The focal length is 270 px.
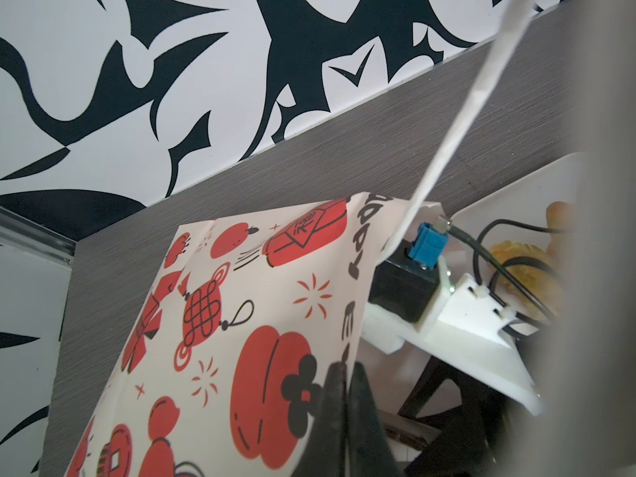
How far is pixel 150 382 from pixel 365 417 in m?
0.174

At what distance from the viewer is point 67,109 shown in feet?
1.252

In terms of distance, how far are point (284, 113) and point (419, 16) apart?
27.2cm

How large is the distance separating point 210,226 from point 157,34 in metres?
0.275

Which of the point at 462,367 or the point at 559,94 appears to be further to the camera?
the point at 559,94

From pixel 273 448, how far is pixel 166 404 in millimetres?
96

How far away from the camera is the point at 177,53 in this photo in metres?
0.370

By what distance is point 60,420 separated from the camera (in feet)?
1.170

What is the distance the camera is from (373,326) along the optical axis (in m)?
0.128

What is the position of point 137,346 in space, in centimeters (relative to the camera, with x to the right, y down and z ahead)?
(-13.8, 7.7, 22.2)

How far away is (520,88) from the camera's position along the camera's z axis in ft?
1.249

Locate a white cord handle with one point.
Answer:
(468,115)

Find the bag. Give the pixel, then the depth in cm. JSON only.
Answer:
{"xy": [242, 309], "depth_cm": 15.6}

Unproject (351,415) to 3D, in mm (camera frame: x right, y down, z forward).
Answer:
(9, 44, 71)

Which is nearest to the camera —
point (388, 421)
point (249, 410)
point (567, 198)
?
point (249, 410)

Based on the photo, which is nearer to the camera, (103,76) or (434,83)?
(103,76)

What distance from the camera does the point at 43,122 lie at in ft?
1.262

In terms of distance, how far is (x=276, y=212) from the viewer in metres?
0.211

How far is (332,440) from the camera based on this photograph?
0.064m
